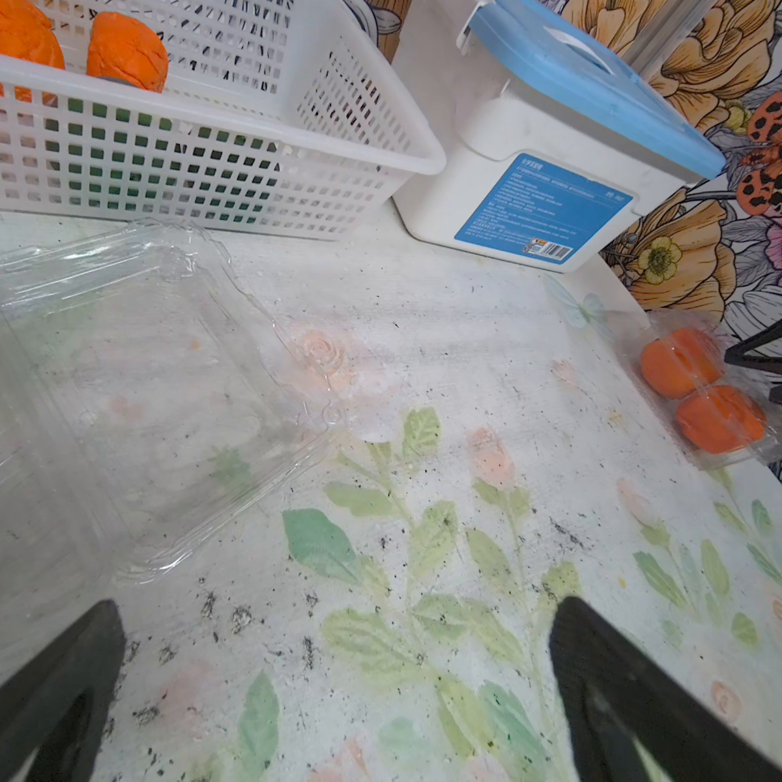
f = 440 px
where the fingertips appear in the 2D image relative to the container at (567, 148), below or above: below
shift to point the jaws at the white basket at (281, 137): 4 centimetres left, 9 centimetres up
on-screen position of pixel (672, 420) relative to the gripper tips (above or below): above
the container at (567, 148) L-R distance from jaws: 20 centimetres right
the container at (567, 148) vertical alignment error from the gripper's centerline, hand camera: 8 centimetres up
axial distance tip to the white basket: 23 centimetres
